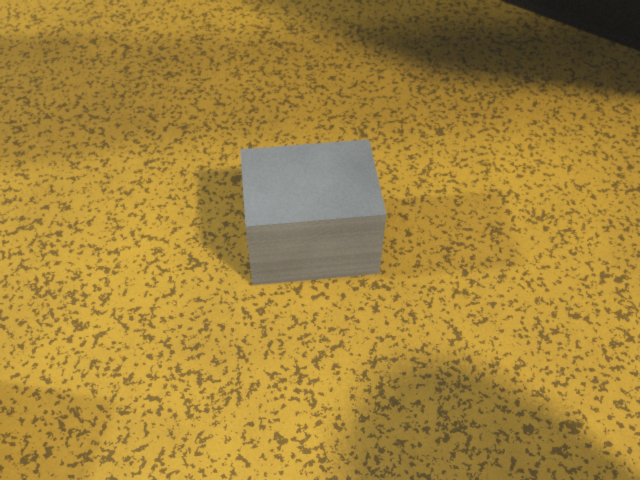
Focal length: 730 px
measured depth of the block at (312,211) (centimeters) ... 23
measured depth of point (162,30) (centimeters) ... 35
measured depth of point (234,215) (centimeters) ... 27
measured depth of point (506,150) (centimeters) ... 30
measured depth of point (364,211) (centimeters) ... 23
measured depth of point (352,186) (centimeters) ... 24
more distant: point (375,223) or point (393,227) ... point (393,227)
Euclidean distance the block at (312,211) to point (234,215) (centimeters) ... 5
